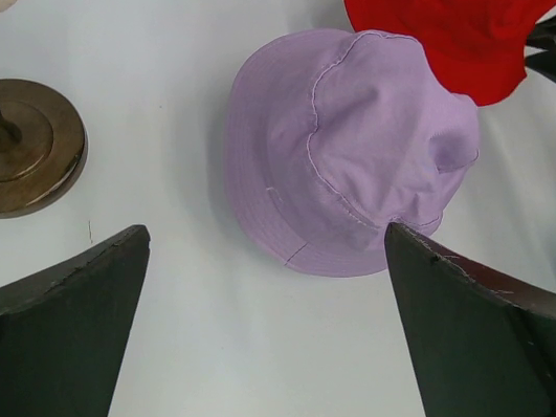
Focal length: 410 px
Would moving the gripper 2 inches in its pointing direction leave it still before the lilac hat near (351, 150)? Return a boolean. Don't guess: give "unknown" if it isn't shown. true
